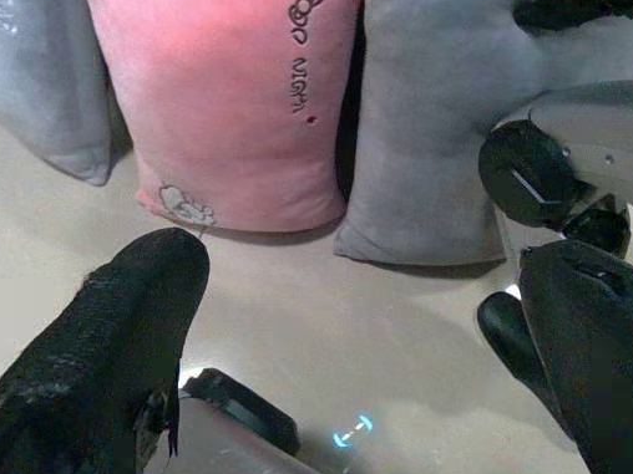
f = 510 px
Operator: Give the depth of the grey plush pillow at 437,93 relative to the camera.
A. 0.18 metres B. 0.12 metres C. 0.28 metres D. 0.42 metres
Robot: D.
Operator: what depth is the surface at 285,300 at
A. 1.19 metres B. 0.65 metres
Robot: B.
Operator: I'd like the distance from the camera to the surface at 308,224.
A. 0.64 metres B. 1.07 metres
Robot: A.
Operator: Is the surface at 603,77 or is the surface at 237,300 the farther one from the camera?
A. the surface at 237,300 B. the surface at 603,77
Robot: A.
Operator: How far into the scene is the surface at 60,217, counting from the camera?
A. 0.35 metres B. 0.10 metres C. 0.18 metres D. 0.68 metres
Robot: D.
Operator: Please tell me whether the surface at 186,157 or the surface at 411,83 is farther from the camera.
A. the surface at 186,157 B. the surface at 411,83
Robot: A.
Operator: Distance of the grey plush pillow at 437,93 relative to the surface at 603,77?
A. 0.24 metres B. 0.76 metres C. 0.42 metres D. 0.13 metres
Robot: D.
